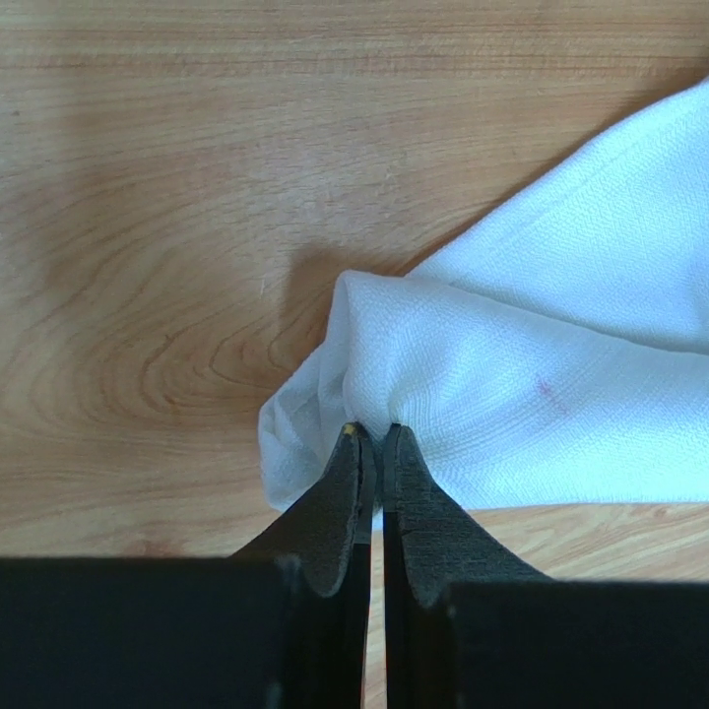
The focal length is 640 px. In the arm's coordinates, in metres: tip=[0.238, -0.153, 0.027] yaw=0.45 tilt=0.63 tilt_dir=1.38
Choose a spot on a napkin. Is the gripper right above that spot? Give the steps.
Napkin: pixel (617, 370)
Going straight down, the gripper lands at: (346, 403)
Gap right in the picture ≈ 0.067 m
Gap up in the picture ≈ 0.008 m
Picture right, in the arm's axes = (cos(yaw), sin(yaw)) = (cos(0.45), sin(0.45)) = (0.900, 0.435)
Picture up, in the arm's axes = (-sin(yaw), cos(yaw)) = (-0.435, 0.900)
Move = gap right × picture right + gap up × picture up = 0.067 × (0.900, 0.435) + 0.008 × (-0.435, 0.900) = (0.057, 0.036) m
Target = tip + move = (0.238, -0.153) + (0.057, 0.036) = (0.295, -0.117) m
Distance to move = √(0.057² + 0.036²) = 0.067 m
Lined up (within 0.02 m)? 0.067 ≥ 0.02, so no
